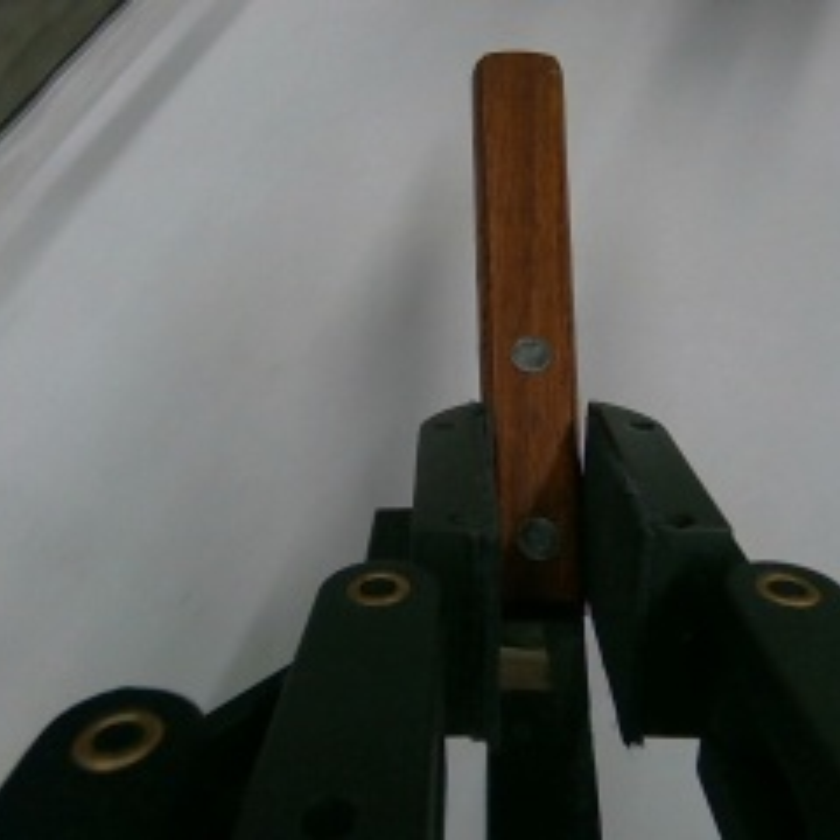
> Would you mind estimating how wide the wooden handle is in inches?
0.5 inches
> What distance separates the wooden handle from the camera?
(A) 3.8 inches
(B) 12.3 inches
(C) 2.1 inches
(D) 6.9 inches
A
